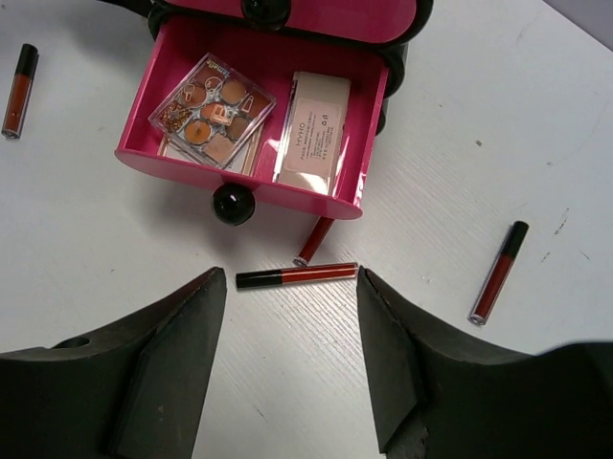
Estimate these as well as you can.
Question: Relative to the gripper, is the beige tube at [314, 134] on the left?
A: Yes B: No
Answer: B

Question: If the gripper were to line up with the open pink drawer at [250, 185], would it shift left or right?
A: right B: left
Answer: B

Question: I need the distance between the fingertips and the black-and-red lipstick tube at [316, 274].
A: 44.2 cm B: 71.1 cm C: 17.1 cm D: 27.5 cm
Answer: C

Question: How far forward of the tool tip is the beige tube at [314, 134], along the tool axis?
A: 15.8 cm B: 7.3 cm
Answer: A

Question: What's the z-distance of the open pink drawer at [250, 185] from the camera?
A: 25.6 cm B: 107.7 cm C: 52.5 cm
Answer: A

